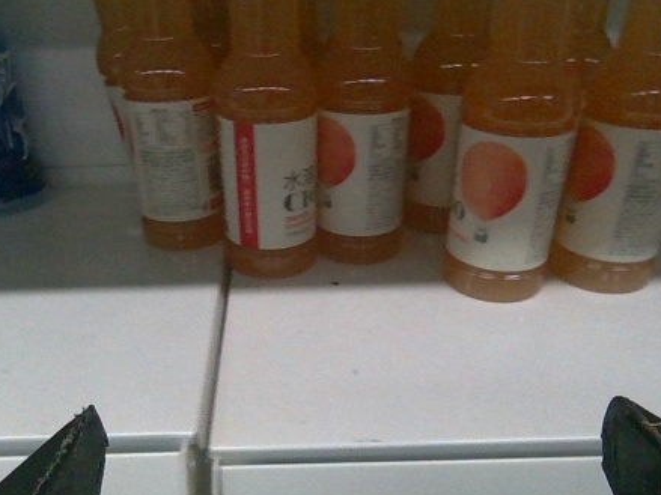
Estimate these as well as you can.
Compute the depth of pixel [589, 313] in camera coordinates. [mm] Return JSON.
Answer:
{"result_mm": 375}
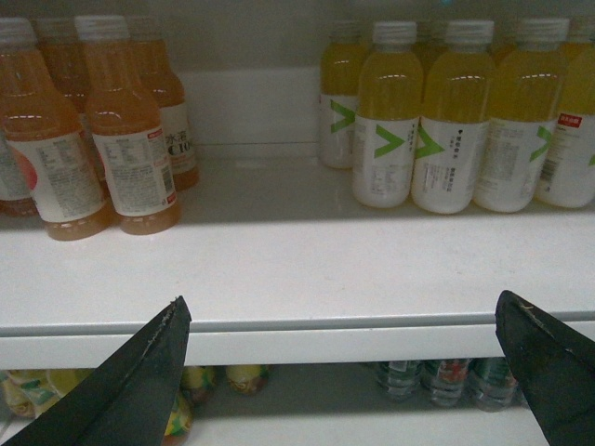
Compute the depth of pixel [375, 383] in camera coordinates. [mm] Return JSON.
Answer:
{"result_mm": 568}
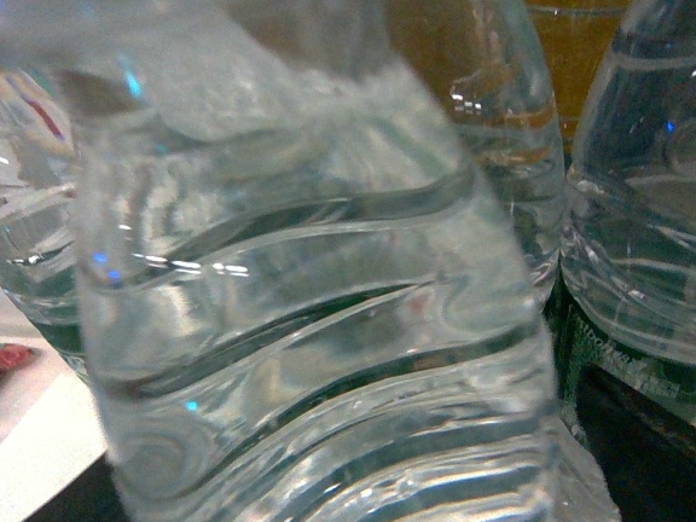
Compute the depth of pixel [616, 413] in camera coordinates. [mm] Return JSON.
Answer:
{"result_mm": 86}
